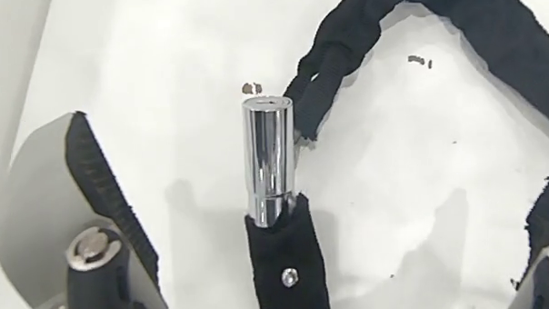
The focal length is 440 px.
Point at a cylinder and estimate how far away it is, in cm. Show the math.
Pixel: (269, 116)
Edges: (267, 96), (272, 225)
Size in the image = sqrt((272 - 267)^2 + (225 - 96)^2) = 129 px
True size ≈ 4.8 cm
Distance from the camera = focal length * true size / size in the image = 440 * 4.8 / 129 = 16.4 cm
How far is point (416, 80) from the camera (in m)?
0.207
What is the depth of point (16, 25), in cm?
20.0
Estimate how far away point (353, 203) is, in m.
0.191
